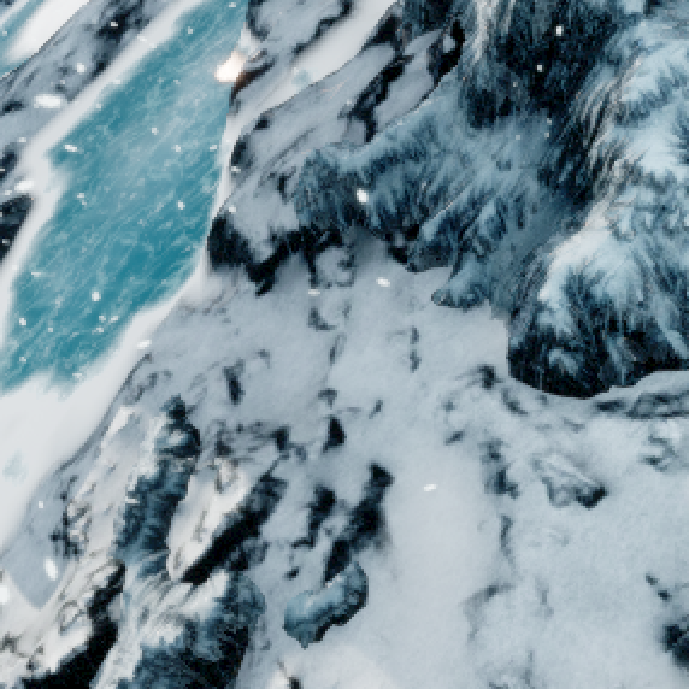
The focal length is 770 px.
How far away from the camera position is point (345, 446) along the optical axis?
454 cm

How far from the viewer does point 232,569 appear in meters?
4.28

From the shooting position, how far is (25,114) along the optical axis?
12084 mm

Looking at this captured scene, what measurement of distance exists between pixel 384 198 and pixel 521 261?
3.85ft

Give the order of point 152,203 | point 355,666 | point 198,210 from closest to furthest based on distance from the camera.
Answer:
point 355,666, point 198,210, point 152,203

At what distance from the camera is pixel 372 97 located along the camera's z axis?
5813mm

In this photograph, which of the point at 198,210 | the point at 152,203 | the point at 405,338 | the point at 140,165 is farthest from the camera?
the point at 140,165

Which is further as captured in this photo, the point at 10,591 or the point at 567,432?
the point at 10,591

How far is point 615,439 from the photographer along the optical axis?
3602mm

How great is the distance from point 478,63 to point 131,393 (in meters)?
3.43

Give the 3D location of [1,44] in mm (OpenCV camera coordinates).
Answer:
(-7200, -6086, 17085)

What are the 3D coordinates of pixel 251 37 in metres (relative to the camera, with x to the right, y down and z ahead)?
(-1.05, -3.33, 9.22)

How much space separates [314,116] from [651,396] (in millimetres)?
4088

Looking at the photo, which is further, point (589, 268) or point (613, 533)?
point (589, 268)

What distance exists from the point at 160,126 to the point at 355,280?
5.70 m

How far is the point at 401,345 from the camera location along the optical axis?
4.82 metres

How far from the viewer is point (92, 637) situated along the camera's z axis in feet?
14.4

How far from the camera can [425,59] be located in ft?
18.7

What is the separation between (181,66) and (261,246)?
5575 mm

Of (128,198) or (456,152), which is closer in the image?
(456,152)

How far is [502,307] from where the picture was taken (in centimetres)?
463

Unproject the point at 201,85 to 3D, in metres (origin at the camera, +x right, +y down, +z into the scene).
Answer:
(-1.80, -3.11, 10.15)

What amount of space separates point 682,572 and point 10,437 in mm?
6183
